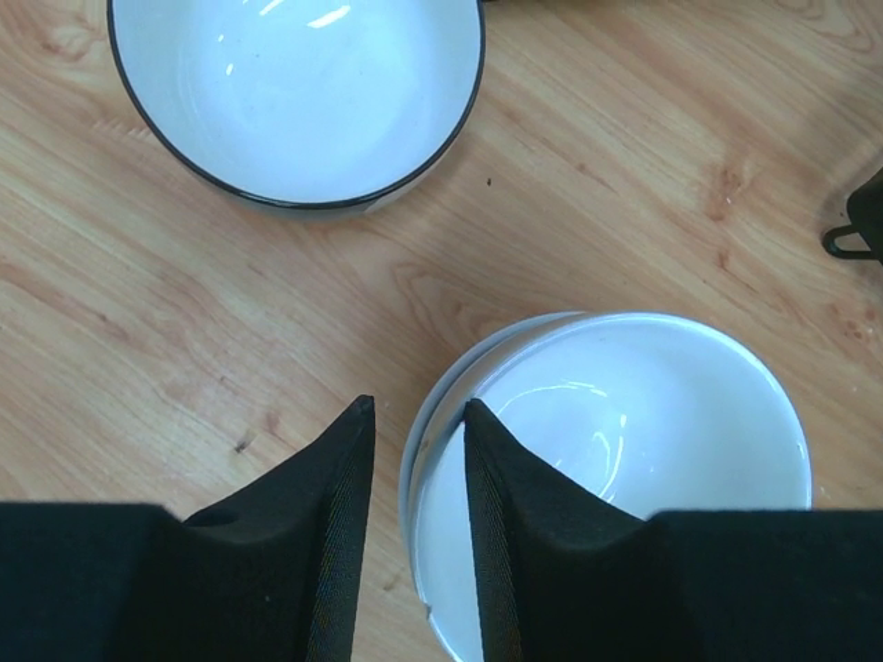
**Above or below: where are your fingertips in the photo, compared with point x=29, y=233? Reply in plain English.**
The fingertips appear below point x=29, y=233 in the photo.

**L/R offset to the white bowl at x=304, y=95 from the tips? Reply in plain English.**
4.7 cm to the left, roughly.

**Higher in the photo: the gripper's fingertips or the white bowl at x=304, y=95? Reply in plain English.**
In the photo, the white bowl at x=304, y=95 appears higher than the gripper's fingertips.

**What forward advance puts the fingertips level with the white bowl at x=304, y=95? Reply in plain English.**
Approx. 14.0 cm.

